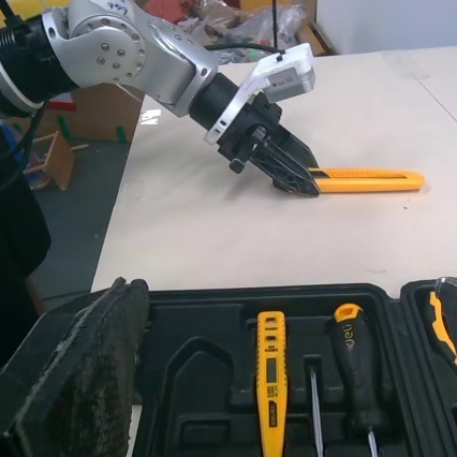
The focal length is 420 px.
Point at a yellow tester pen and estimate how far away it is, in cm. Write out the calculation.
Position in the image: (270, 376)
Edge pixels: (259, 410), (285, 410)
Apparent size = 285 - 259 = 26 px
Actual size ~ 1.5 cm
Distance = focal length * actual size / apparent size = 420 * 1.5 / 26 = 24.2 cm
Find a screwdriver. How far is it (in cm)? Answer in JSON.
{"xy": [352, 338], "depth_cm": 25.7}
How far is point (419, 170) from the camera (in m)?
0.423
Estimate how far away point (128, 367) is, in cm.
8.4
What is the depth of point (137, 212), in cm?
39.7
